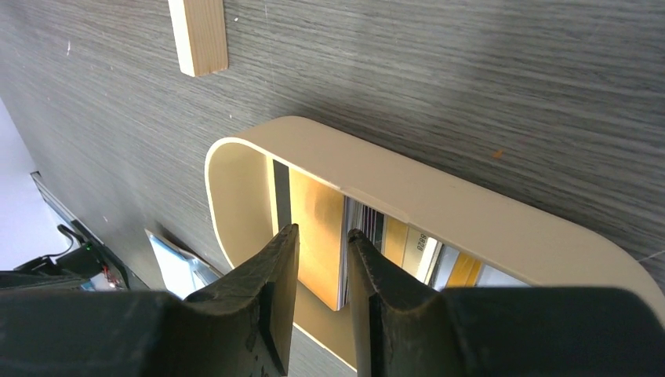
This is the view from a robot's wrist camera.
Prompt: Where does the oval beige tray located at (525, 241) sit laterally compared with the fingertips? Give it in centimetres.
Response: right by 6.2 cm

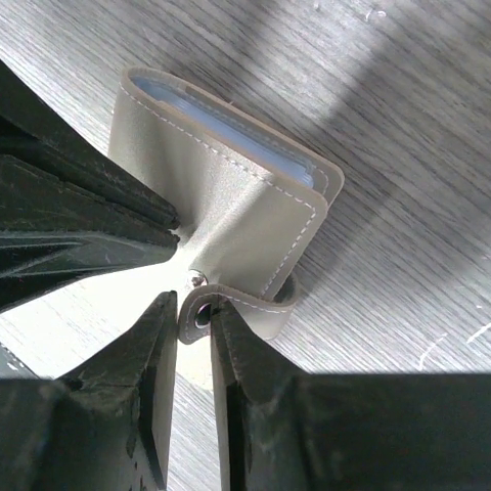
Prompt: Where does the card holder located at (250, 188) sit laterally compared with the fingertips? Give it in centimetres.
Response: right by 1.7 cm

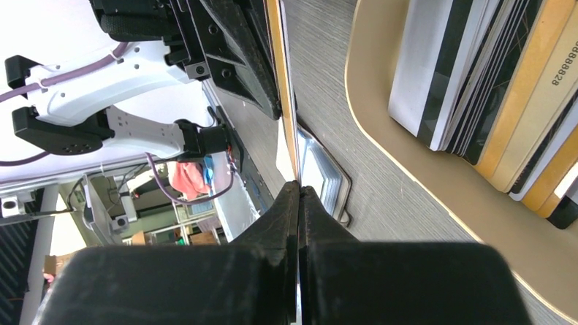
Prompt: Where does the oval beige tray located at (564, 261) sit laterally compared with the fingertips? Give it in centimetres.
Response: right by 11.0 cm

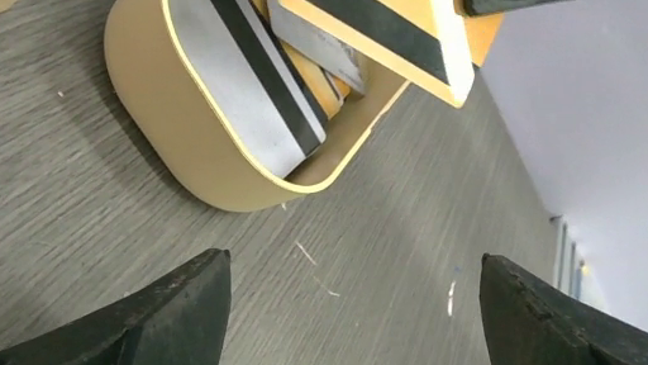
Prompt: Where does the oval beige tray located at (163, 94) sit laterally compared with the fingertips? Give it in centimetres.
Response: left by 6.4 cm

